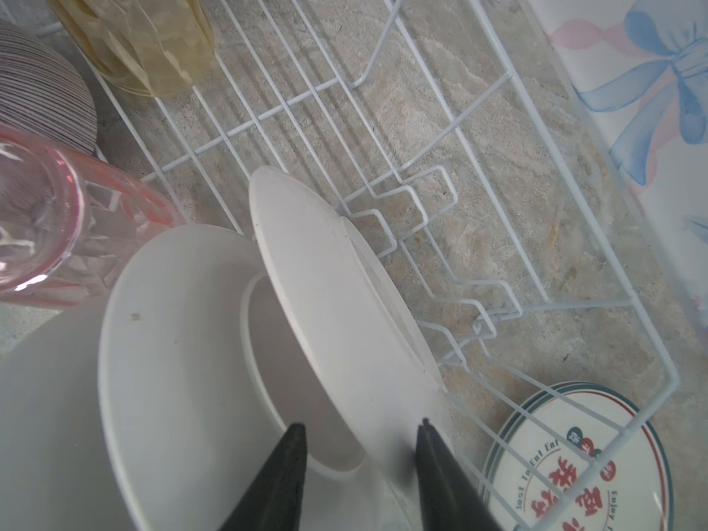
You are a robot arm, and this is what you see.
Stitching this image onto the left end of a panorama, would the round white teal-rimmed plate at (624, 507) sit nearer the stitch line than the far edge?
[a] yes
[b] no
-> [a]
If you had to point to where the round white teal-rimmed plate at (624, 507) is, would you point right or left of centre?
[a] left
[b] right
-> [b]
